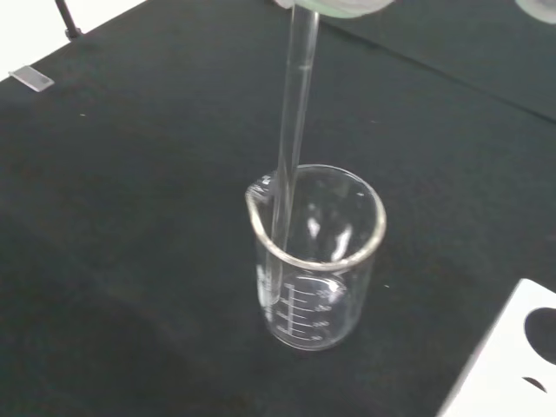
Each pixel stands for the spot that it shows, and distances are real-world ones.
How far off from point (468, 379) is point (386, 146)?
247 mm

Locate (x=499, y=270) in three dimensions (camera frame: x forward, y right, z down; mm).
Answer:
(367, 151, 42)

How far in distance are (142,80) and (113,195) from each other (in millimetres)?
143

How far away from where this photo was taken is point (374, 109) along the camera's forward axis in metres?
0.476

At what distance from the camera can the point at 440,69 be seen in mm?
515

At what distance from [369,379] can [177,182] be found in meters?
0.206

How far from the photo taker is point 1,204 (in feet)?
1.314

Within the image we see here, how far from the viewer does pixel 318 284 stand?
0.878ft

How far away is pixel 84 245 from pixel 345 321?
7.58 inches

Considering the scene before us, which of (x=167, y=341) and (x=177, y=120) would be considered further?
(x=177, y=120)

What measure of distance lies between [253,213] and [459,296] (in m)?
0.164

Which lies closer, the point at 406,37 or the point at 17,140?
the point at 17,140

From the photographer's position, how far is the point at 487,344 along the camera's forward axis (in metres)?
0.243

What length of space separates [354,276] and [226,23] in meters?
0.382

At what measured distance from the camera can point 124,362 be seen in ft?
1.055

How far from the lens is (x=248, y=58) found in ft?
1.719

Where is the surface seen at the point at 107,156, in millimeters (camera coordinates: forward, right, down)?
(434, -141, -43)

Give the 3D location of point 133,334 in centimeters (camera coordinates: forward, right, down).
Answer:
(33.4, -9.2, 7.8)

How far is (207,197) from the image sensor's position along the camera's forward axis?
0.407 metres

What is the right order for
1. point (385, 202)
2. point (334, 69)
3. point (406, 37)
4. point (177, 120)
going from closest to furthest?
point (385, 202), point (177, 120), point (334, 69), point (406, 37)

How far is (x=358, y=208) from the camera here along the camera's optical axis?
29.2 cm

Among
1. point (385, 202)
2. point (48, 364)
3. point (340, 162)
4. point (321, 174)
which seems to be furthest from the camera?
point (340, 162)
